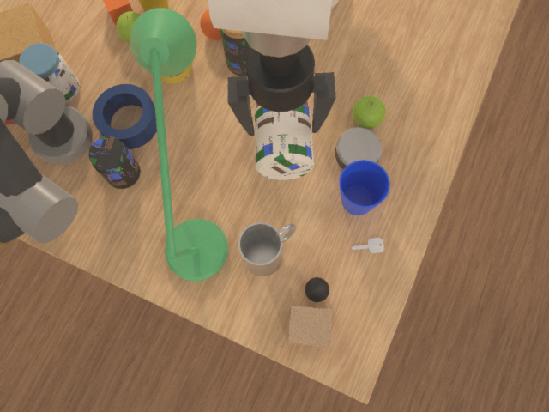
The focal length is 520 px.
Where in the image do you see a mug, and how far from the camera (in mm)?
(263, 247), 945 mm

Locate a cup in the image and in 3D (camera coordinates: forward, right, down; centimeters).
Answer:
(363,186), at (97.5, 16.6, -3.6)

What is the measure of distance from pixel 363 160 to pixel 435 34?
371 mm

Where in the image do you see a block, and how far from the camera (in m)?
(117,9), 1.057 m

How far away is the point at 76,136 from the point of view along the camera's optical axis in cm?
98.4

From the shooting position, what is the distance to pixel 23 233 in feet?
2.678

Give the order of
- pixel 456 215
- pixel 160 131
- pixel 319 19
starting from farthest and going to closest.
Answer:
pixel 456 215 > pixel 160 131 > pixel 319 19

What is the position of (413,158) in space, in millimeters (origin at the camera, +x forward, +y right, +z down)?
(995, 263, -91)

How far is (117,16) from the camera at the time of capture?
107.4 centimetres

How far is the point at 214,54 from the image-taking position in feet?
3.513

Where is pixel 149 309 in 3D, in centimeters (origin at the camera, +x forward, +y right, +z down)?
(178.6, -42.6, 35.3)

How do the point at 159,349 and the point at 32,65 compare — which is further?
the point at 159,349

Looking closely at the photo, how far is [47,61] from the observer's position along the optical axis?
0.944 m

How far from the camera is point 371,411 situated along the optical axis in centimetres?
167.5

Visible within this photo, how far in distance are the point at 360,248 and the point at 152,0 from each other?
0.635 m

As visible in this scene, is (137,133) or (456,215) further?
(456,215)

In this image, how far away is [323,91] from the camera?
682 mm

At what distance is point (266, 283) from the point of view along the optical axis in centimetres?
93.0

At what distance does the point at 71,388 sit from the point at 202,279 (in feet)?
3.502

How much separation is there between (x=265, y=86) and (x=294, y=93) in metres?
0.037
